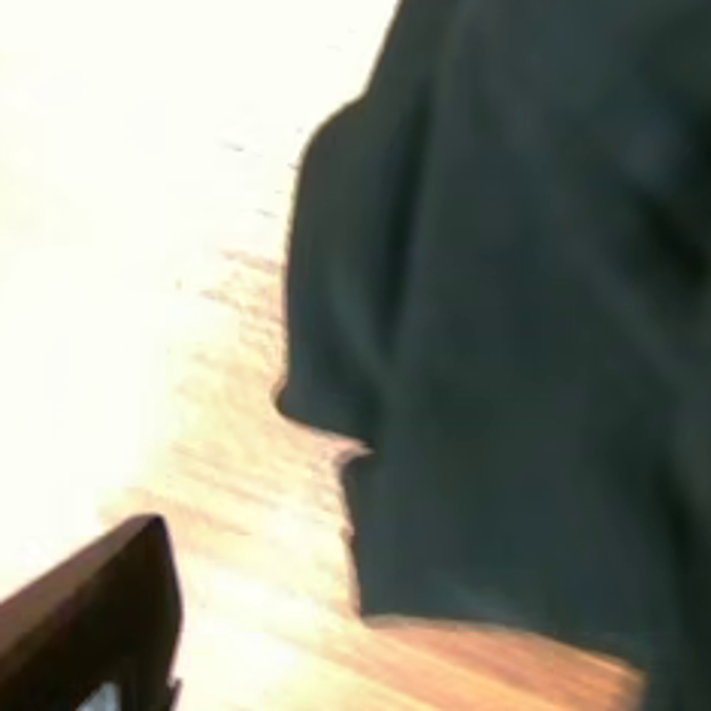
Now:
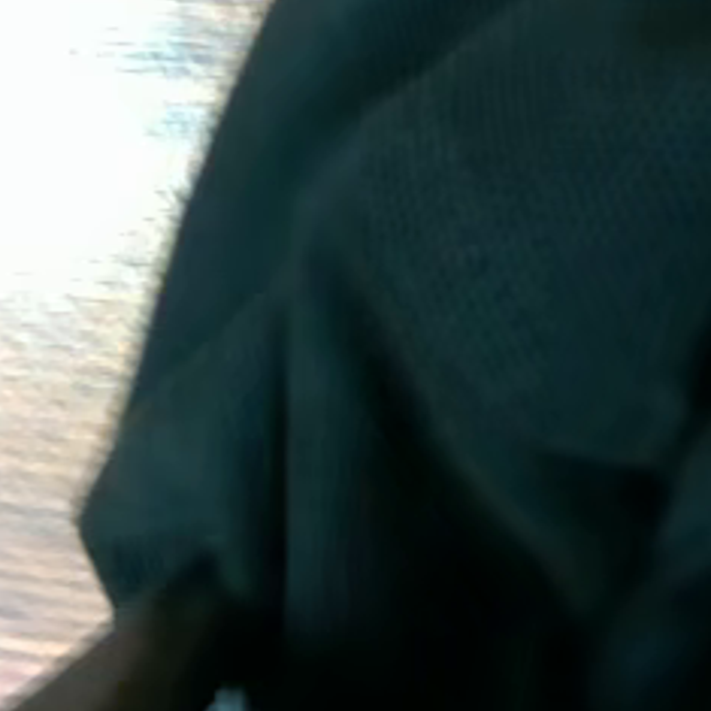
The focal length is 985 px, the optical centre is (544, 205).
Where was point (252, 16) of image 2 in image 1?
out of view
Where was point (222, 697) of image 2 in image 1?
on the gripper
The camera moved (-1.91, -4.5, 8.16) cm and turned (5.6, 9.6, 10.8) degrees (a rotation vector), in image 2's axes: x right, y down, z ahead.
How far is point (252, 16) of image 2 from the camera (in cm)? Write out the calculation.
Same point in image 1: out of view, so can't triangulate
Depth by eye ≈ 11.4 cm
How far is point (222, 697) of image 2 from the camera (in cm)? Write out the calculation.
Same point in image 1: it moves with the camera, so can't triangulate
Depth by eye ≈ 7.3 cm
